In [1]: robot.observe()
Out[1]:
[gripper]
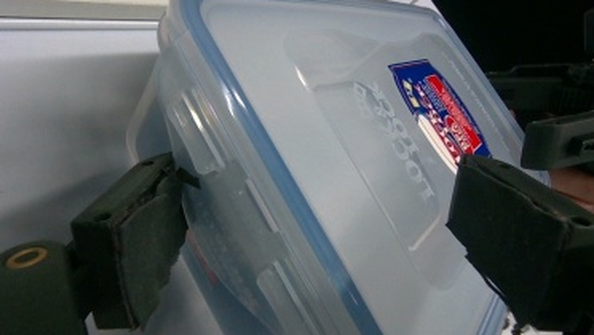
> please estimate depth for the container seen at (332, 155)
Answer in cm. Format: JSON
{"estimate_cm": 9.8}
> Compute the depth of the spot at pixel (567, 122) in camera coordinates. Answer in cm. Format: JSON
{"estimate_cm": 17.0}
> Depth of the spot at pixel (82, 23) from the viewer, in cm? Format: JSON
{"estimate_cm": 13.3}
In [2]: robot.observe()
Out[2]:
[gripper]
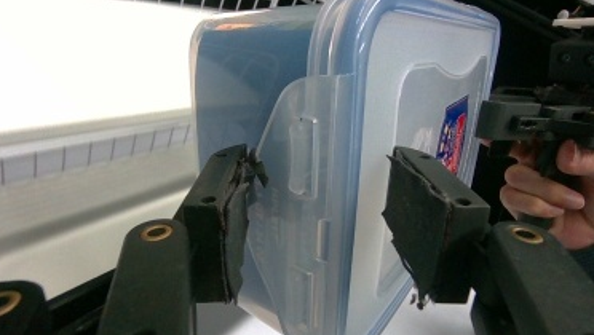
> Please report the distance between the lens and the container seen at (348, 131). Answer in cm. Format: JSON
{"estimate_cm": 9.0}
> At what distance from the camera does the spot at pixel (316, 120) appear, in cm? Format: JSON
{"estimate_cm": 9.2}
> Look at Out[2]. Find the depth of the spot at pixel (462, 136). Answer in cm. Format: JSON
{"estimate_cm": 22.4}
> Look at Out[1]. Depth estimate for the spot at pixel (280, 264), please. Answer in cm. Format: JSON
{"estimate_cm": 7.5}
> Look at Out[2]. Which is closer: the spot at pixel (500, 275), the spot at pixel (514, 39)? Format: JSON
{"estimate": "spot at pixel (500, 275)"}
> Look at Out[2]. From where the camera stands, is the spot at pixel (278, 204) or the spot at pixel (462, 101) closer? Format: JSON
{"estimate": "spot at pixel (278, 204)"}
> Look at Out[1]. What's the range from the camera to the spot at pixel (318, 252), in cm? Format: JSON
{"estimate_cm": 7.4}
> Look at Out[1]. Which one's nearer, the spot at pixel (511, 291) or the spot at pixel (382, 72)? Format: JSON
{"estimate": "spot at pixel (511, 291)"}
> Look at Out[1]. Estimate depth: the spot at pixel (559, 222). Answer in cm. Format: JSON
{"estimate_cm": 6.3}
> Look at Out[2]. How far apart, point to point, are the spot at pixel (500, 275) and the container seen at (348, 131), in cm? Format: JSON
{"estimate_cm": 4.6}
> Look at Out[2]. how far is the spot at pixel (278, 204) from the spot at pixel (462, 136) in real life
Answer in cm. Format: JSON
{"estimate_cm": 16.3}
